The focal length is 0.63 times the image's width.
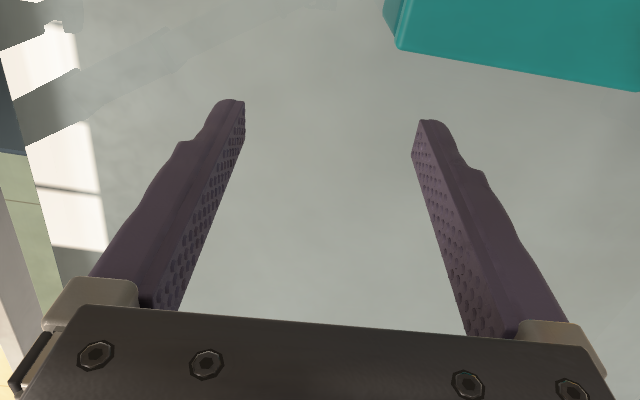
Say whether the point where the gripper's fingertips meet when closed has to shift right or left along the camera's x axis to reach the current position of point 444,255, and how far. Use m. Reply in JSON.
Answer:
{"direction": "right", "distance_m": 0.031}

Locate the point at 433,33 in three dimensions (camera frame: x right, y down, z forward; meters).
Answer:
(0.066, -0.097, 0.237)

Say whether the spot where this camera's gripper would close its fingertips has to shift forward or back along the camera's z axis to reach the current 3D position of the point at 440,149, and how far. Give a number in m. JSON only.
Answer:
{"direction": "back", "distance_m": 0.025}

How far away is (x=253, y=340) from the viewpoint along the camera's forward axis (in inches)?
2.38

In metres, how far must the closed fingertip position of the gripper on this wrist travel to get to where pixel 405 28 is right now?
0.11

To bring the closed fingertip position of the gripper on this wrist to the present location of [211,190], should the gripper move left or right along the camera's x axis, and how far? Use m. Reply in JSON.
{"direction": "left", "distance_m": 0.036}

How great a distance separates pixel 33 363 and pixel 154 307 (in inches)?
0.83

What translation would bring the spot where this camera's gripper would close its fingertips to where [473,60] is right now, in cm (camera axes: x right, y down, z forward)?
(8.8, -5.5, 8.0)

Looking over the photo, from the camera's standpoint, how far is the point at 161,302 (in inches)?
3.31

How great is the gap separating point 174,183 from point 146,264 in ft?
0.10

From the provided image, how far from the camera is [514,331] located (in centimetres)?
8.1

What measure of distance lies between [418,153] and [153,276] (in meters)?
0.11

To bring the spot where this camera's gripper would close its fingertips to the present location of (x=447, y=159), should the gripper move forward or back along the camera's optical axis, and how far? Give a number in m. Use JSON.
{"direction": "back", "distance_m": 0.031}

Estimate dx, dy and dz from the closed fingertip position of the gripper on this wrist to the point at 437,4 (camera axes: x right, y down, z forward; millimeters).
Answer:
(62, -81, 63)

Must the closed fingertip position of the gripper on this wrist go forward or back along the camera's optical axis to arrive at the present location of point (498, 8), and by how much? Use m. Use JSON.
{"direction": "forward", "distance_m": 0.063}

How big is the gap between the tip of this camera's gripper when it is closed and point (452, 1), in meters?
0.12

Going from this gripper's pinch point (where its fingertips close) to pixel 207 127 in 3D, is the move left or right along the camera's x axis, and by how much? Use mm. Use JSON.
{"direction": "left", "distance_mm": 42}

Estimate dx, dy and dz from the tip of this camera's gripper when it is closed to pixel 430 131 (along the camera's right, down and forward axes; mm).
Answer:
(37, 3, -13)

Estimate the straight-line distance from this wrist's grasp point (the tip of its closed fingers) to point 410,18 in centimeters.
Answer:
11.1

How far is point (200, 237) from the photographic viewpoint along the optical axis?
111mm
